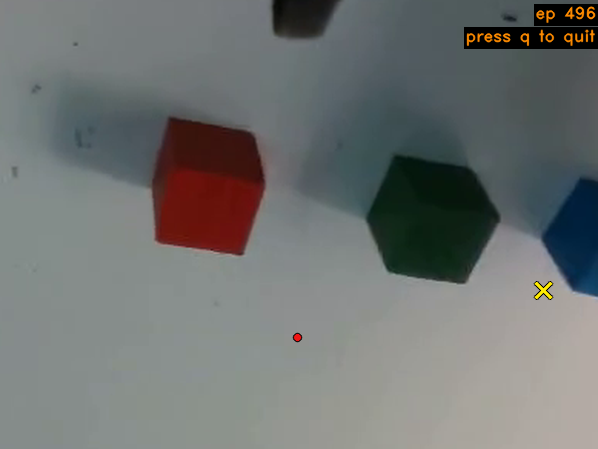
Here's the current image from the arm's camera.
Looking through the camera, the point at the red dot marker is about 62.6 cm away.
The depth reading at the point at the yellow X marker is 63.4 cm.
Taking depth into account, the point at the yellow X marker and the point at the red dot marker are 16.5 cm apart.
